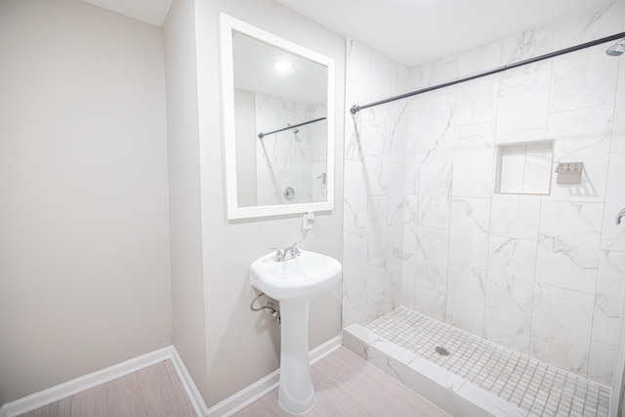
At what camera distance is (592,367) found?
1.67m

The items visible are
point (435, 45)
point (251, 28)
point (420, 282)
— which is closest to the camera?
point (251, 28)

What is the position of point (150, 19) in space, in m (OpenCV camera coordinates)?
(-1.08, -1.27, 1.72)

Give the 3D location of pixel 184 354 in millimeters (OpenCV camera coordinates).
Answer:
(-886, 1004, 1772)

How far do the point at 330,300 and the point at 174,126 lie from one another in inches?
66.7

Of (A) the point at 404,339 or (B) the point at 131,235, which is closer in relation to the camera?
(B) the point at 131,235

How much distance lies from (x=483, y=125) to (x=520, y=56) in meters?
0.51

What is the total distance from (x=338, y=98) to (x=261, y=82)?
0.64 meters

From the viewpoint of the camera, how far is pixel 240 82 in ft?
4.81

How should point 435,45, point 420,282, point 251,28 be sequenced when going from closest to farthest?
point 251,28 → point 435,45 → point 420,282

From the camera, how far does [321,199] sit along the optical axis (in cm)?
191

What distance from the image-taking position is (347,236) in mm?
2100

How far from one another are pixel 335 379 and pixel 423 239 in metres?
1.47

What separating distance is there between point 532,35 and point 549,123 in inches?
25.5

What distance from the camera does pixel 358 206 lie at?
7.11 feet

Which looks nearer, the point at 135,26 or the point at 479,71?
the point at 135,26

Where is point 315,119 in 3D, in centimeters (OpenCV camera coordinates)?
(2, -64, 185)

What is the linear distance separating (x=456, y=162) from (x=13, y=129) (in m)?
3.02

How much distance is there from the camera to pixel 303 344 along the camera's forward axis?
1.54 metres

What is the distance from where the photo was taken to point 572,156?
1698 mm

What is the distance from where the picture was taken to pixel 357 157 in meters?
2.12

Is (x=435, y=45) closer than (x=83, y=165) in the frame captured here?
No

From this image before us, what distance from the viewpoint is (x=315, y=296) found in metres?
1.36
